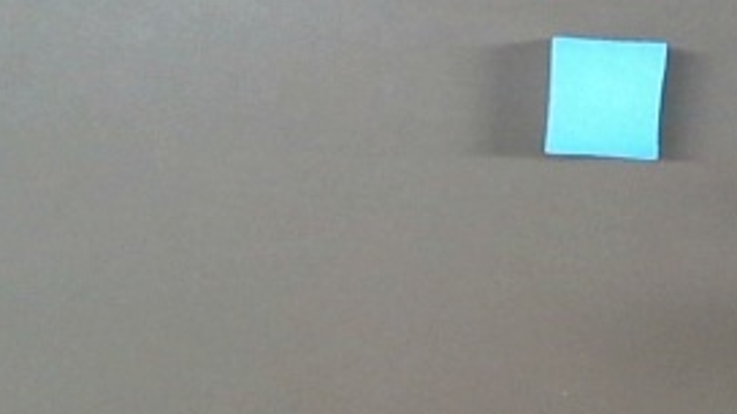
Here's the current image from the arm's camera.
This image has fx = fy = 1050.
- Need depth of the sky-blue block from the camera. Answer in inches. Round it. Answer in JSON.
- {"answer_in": 22}
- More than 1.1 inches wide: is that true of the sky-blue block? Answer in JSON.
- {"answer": true}
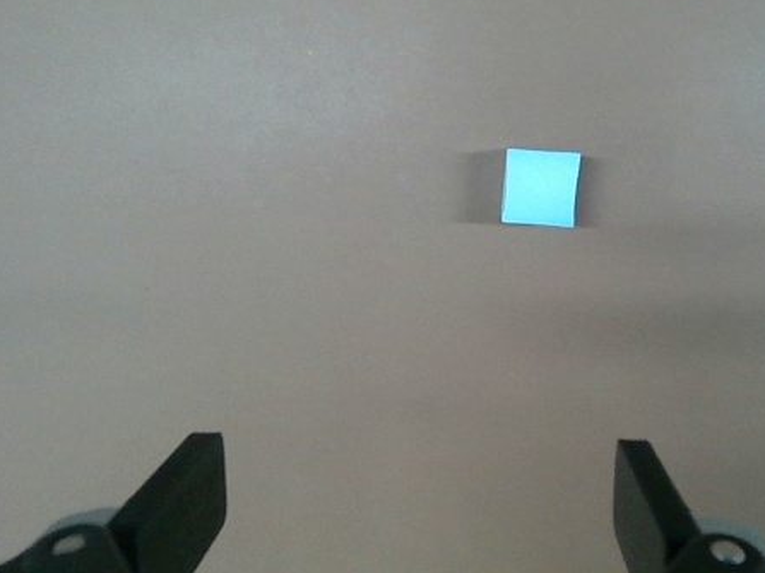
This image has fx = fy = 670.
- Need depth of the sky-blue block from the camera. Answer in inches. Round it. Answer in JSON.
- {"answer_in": 21}
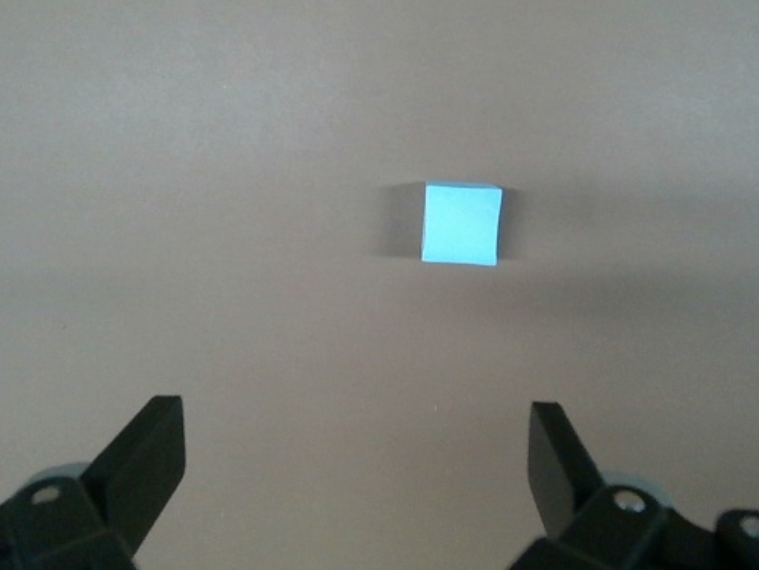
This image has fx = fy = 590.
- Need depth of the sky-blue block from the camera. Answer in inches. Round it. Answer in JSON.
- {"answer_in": 18}
